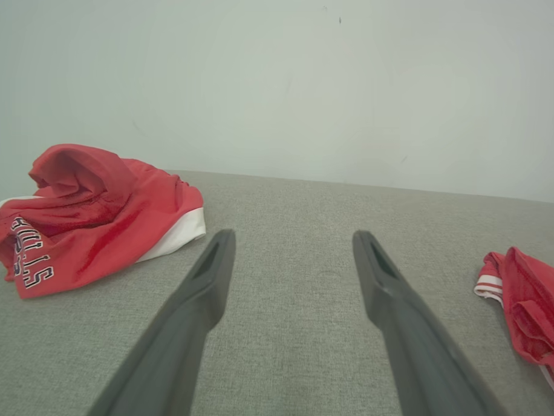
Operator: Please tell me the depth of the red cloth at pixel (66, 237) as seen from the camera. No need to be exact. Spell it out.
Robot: two hundred forty-three millimetres
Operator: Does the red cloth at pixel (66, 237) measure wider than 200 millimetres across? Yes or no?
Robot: no
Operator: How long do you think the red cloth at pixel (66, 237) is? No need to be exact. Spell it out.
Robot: one hundred eighty millimetres
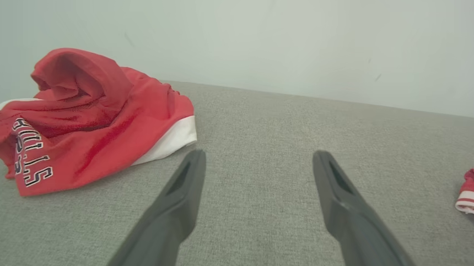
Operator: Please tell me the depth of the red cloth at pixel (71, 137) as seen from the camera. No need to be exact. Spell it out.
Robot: two hundred thirty-one millimetres
